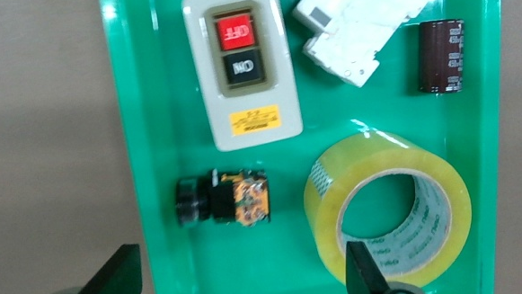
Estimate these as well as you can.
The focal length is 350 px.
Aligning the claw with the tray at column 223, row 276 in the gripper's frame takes 26 millimetres to the left and 80 millimetres down.
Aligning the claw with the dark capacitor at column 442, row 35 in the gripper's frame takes 131 millimetres to the right and 112 millimetres up.
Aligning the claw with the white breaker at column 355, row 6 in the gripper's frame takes 67 millimetres to the right and 128 millimetres up.
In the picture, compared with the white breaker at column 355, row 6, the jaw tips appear lower.
